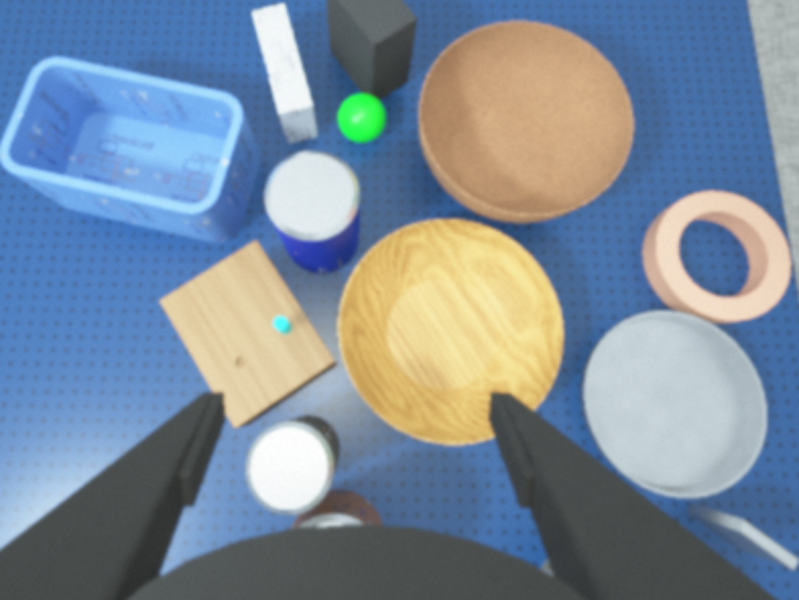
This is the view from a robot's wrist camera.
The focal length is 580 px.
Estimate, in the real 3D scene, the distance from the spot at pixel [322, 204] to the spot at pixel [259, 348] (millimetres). approximately 122mm
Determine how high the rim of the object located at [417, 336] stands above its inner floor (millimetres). approximately 50mm
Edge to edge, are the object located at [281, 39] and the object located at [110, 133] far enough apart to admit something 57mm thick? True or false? false
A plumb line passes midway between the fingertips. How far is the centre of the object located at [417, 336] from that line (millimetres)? approximately 89mm
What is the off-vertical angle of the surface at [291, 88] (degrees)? approximately 90 degrees
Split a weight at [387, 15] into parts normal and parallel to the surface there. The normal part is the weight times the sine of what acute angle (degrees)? approximately 90 degrees
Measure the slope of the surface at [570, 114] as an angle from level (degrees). approximately 51 degrees
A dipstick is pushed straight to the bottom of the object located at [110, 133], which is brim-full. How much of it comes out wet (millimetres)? approximately 81mm
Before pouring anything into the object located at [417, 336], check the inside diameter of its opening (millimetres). approximately 171mm
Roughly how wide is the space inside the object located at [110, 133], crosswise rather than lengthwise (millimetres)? approximately 89mm
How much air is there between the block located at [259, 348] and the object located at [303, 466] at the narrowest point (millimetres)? approximately 16mm
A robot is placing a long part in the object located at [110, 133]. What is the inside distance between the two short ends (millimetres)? approximately 162mm
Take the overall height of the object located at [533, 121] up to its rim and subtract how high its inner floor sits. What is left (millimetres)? approximately 75mm
